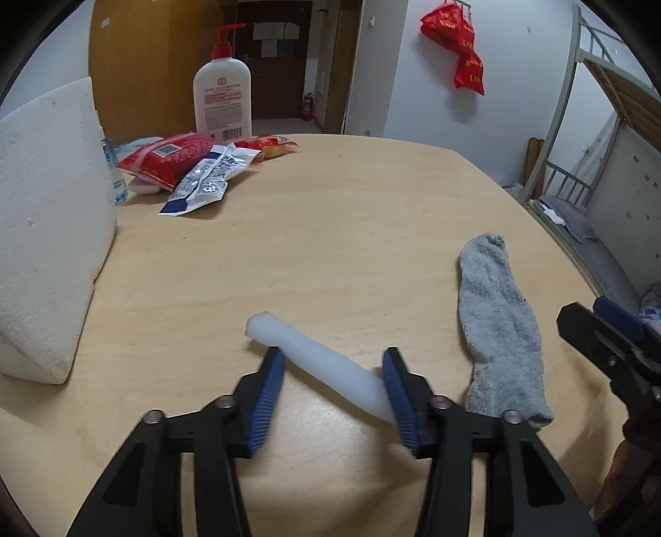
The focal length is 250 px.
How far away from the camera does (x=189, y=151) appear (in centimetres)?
22.7

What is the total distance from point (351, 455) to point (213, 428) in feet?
0.226

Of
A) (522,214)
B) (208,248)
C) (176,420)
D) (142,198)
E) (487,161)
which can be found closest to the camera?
(176,420)

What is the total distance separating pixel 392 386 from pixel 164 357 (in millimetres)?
123

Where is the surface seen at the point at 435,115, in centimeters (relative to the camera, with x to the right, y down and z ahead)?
(65.3, -109.3, 124.6)

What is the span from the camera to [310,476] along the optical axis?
0.092 m

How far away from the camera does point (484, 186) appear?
34.0 centimetres

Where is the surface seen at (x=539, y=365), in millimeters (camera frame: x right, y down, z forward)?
(149, 56, 131)

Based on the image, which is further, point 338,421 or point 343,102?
point 343,102

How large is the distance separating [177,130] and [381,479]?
71.52 inches

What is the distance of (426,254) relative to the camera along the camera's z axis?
0.659 feet

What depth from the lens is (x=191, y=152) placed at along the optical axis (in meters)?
0.230

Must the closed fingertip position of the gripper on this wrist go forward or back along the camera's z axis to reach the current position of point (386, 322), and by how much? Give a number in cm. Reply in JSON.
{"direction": "forward", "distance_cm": 2.3}

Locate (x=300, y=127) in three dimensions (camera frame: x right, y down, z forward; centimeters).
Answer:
(-42.7, -213.8, 289.4)

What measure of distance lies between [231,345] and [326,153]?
0.298 m

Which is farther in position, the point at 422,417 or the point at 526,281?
the point at 526,281

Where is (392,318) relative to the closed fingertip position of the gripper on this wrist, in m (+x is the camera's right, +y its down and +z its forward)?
(0.038, -0.016, 0.025)

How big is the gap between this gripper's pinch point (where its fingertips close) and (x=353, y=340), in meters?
0.018

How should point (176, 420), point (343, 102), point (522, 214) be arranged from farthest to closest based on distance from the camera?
point (343, 102), point (522, 214), point (176, 420)

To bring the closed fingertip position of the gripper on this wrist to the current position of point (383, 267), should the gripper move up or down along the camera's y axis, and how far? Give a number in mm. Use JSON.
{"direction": "up", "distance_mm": 50}

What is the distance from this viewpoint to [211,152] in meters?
0.256

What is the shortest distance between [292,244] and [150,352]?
0.128 m

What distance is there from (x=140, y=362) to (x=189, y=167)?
0.222 meters

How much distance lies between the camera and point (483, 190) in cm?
32.7

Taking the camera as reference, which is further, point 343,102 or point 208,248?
point 343,102

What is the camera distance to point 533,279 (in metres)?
0.202

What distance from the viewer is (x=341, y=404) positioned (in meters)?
0.117
